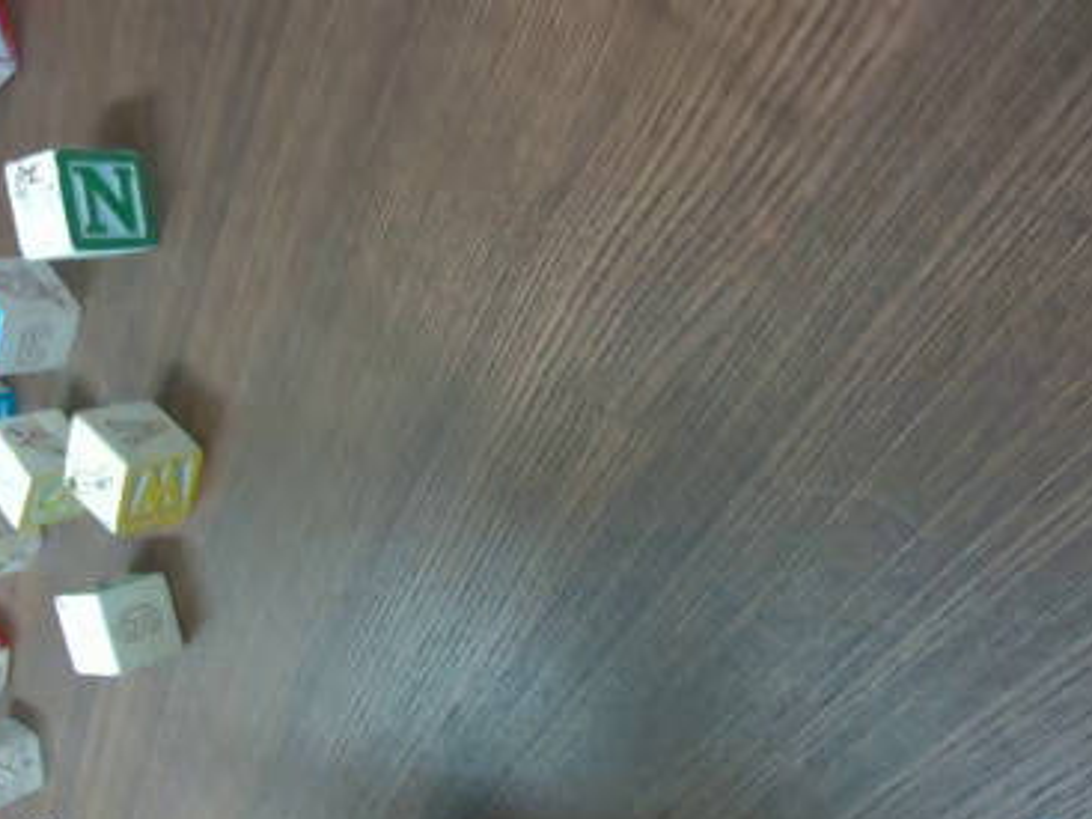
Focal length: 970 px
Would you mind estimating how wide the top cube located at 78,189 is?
0.042 meters.

